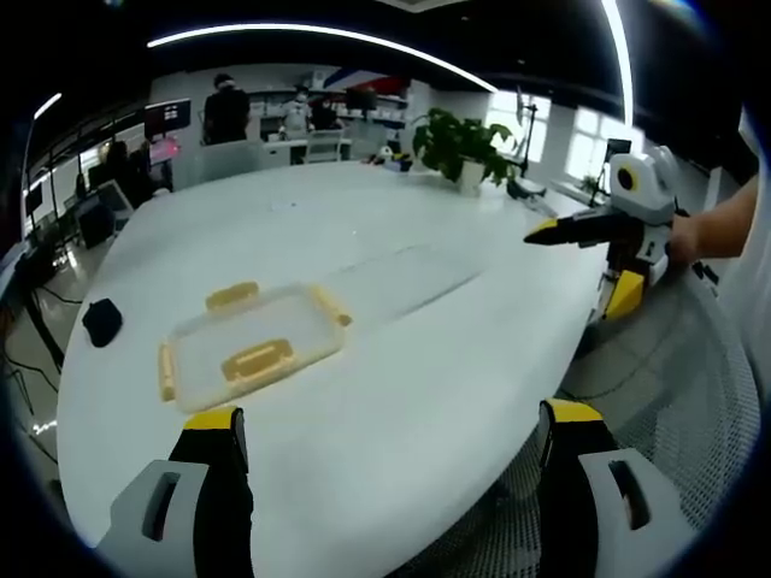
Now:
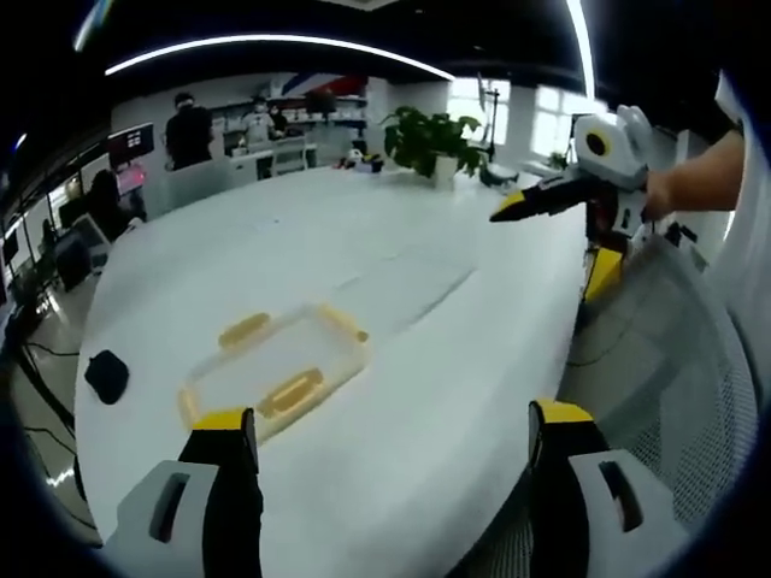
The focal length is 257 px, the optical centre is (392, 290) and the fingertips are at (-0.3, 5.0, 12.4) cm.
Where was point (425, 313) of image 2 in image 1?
[420, 307]
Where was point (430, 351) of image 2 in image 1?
[415, 345]
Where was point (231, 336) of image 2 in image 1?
[218, 299]
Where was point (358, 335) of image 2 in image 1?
[339, 318]
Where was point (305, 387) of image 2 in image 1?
[271, 356]
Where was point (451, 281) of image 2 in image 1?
[455, 280]
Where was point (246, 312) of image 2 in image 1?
[239, 280]
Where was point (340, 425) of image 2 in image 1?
[302, 402]
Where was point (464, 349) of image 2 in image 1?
[452, 349]
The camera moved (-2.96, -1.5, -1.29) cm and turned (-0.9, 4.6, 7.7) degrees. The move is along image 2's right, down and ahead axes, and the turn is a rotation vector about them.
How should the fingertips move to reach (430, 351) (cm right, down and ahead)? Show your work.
In image 1: (415, 345)
Lens distortion: small
Corrected for the turn = (415, 345) rotated by (0.9, -4.6, -7.7) degrees = (401, 338)
Disparity in x = 401 − 430 = -29 px
Pixels from centre = 401 − 392 = 9 px
Depth = (focal length × move right − pixels from centre × move ahead) / disparity = (257 × (-2.96) − 9 × (-1.29)) / (-29) = (-760.72 − (-11.61)) / (-29) = -749.11 / (-29) = 25.8 cm
Right of the camera ≈ 4.0 cm
Down from the camera ≈ 6.3 cm
From the fingertips = (right, down, depth) − fingertips = (4.0, 6.3, 25.8) − (-0.3, 5.0, 12.4) = (4.3, 1.3, 13.4) cm
Is that point where the fingertips would close? no
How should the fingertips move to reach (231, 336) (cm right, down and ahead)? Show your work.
In image 1: (218, 299)
Lens distortion: too large to triangulate
Depth by eye ≈ 21.3 cm
Right of the camera ≈ -15.7 cm
Down from the camera ≈ 4.6 cm
From the fingertips = (right, down, depth) − fingertips = (-15.7, 4.6, 21.3) − (-0.3, 5.0, 12.4) = (-15.4, -0.4, 8.9) cm
Is that point where the fingertips would close? no
